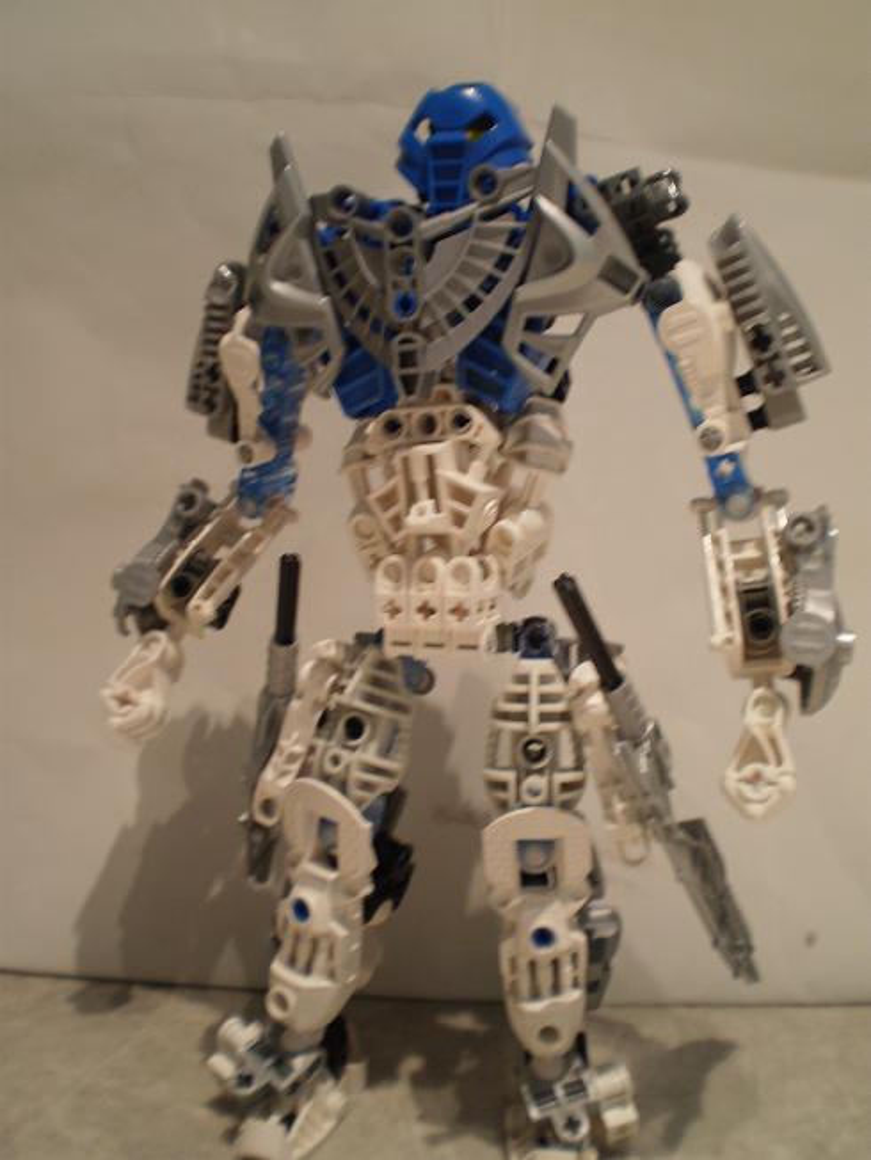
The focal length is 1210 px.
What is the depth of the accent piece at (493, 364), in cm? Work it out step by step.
Endpoints: (484, 328), (513, 419)
Physical size ≈ 1.9 cm
Apparent size = √((513 − 484)² + (419 − 328)²) = 96 px
Distance from the camera = focal length × physical size / apparent size = 1210 × 1.9 / 96 = 23.9 cm
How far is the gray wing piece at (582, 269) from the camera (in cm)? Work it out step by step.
Endpoints: (575, 121), (527, 380)
Physical size ≈ 5.0 cm
Apparent size = √((575 − 527)² + (380 − 121)²) = 263 px
Distance from the camera = focal length × physical size / apparent size = 1210 × 5.0 / 263 = 23.0 cm
